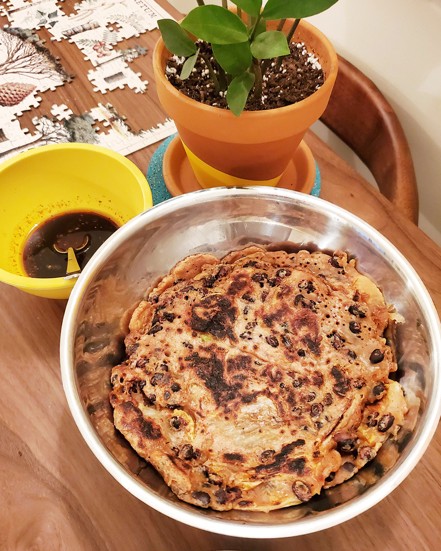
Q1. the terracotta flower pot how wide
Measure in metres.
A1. 0.161

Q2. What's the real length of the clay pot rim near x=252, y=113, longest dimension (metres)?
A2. 0.141

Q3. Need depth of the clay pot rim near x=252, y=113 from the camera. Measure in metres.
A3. 0.375

